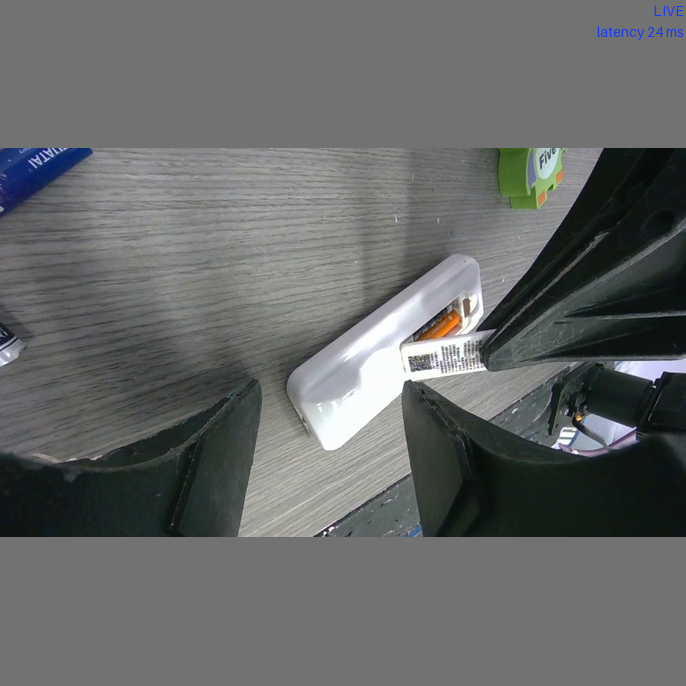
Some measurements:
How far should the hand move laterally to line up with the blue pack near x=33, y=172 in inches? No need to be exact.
left by 3 inches
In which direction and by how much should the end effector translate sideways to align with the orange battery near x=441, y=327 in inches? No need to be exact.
right by 2 inches
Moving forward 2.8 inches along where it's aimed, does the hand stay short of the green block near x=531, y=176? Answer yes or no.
yes
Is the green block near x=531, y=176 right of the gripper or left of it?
right
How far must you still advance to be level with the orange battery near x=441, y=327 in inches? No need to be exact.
2 inches
